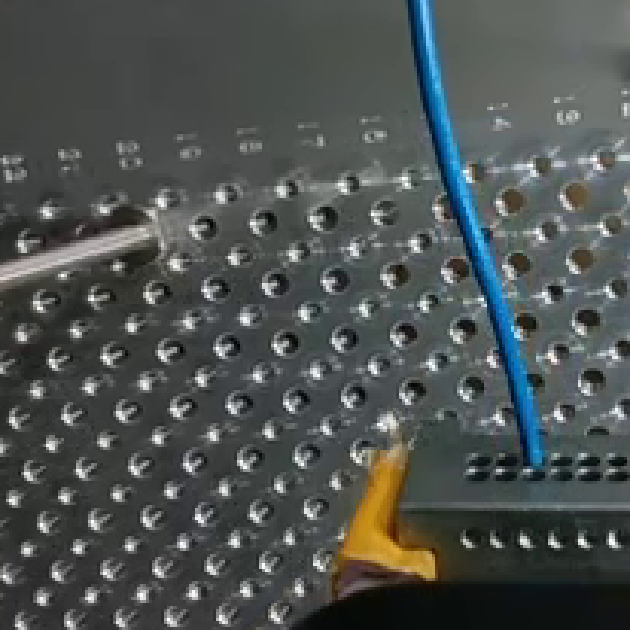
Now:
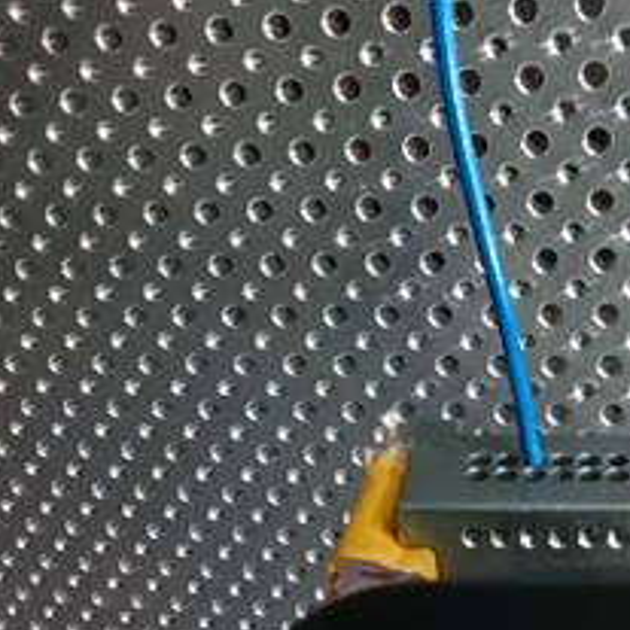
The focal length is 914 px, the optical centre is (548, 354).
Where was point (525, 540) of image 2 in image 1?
moved
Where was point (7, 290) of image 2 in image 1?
out of view
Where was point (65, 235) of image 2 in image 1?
out of view
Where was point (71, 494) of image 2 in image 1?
out of view
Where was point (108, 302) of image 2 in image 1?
out of view
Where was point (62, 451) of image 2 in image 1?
out of view
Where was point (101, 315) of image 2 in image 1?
out of view
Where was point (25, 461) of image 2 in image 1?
out of view
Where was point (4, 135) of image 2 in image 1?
out of view
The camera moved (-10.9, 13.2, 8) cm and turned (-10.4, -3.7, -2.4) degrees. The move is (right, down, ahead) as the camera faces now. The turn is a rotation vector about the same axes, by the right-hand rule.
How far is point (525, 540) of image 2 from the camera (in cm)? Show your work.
In image 1: it moved, so can't triangulate
Depth by eye ≈ 11.5 cm
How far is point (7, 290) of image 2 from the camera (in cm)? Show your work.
In image 1: out of view, so can't triangulate
Depth by eye ≈ 35.5 cm
